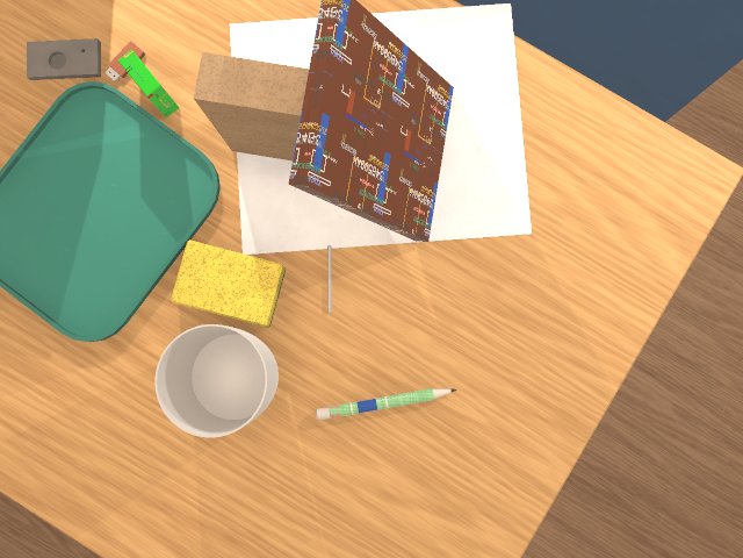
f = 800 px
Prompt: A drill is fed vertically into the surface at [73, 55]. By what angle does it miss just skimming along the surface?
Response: approximately 90°

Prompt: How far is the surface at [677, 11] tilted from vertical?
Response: approximately 0°

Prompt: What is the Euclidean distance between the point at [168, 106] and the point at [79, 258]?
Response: approximately 18.6 cm

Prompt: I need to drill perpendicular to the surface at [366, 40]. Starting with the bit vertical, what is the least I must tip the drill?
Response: approximately 60°

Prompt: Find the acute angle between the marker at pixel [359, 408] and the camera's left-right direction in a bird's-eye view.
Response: approximately 10°

